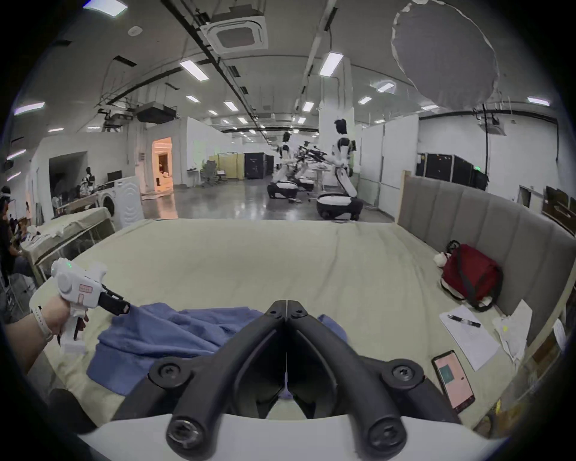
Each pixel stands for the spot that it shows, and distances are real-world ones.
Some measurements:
Q: What distance is there between point 180,107 and point 360,344? No need to be exact. Answer in a sentence.
A: A string stretched from point 180,107 to point 360,344 would measure 9.7 meters.
Q: Who is nearer to the camera, point 191,171 or point 360,344? Answer in a sentence.
A: Of point 191,171 and point 360,344, the shallower in depth is point 360,344.
Q: What's the range from the camera to point 389,109? No need to be exact. Answer in a sentence.
A: In camera coordinates, point 389,109 has a depth of 6.4 meters.
Q: Nearer to camera: point 180,107, or point 198,326? Answer in a sentence.
A: Of the two, point 180,107 and point 198,326, the one nearest the camera is point 198,326.
Q: Would you say point 256,272 sits under 0.8 meters away from the camera?
A: yes
Q: Can you tell how far point 334,162 is from the camera? No need to be exact. Answer in a sentence.
A: From the lens, point 334,162 is about 2.2 meters away.
